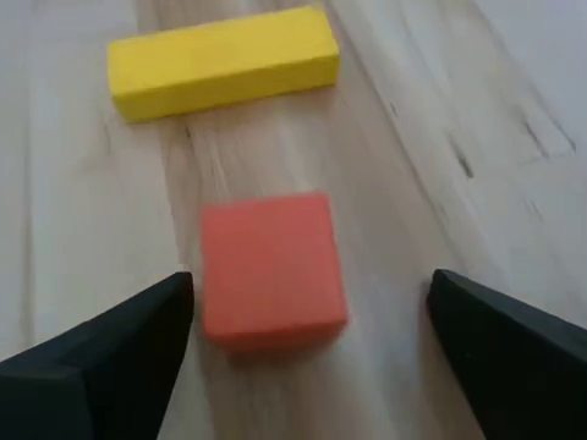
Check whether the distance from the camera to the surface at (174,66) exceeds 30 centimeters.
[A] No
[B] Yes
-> A
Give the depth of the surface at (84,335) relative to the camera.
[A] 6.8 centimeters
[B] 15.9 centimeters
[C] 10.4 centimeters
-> A
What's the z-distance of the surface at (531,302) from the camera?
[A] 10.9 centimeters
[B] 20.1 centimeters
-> A
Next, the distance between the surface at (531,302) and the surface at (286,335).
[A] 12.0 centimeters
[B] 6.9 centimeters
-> B
